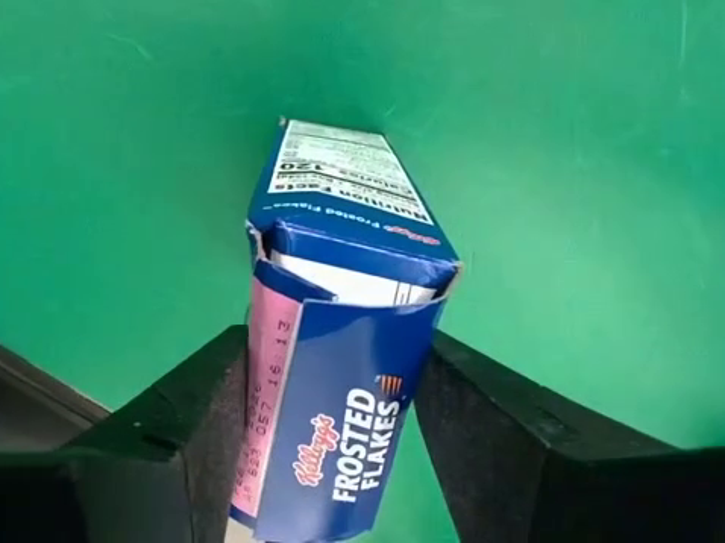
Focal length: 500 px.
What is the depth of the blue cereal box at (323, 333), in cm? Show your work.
Physical span: about 3.5 cm
Edge pixels: (249, 329), (430, 339)
Span in pixels = sqrt((430 - 249)^2 + (339 - 329)^2) = 181 px
Depth = focal length * physical span / span in pixels = 500 * 3.5 / 181 = 9.7 cm
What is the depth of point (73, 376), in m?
0.262
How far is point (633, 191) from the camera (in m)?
0.203
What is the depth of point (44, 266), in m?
0.234
